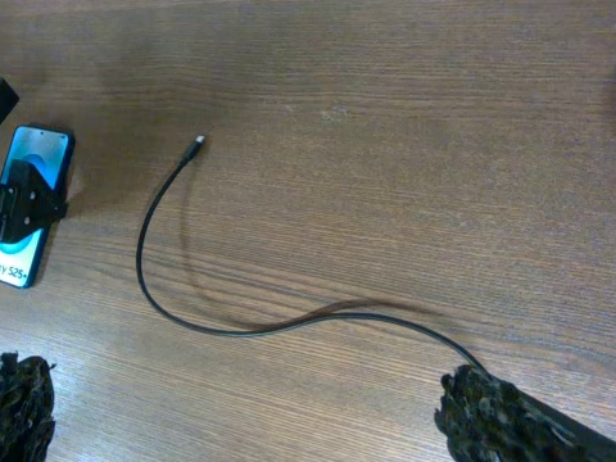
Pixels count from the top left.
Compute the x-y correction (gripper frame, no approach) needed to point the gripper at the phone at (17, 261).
23.1 centimeters to the left; 12.3 centimeters down
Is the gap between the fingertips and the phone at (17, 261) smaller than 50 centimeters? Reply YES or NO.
YES
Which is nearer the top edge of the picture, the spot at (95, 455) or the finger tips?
the finger tips
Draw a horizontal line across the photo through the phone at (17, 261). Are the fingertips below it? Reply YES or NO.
YES
